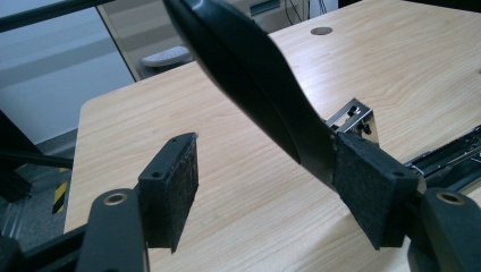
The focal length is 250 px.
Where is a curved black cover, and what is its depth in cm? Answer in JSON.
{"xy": [237, 54], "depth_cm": 8.9}
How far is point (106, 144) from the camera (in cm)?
40.1
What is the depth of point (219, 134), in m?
0.37
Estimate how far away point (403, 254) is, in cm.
20.3
